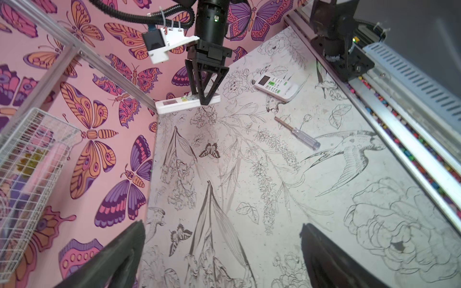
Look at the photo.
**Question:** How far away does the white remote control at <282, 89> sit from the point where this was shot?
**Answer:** 492 mm.

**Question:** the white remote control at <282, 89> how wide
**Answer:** 60 mm.

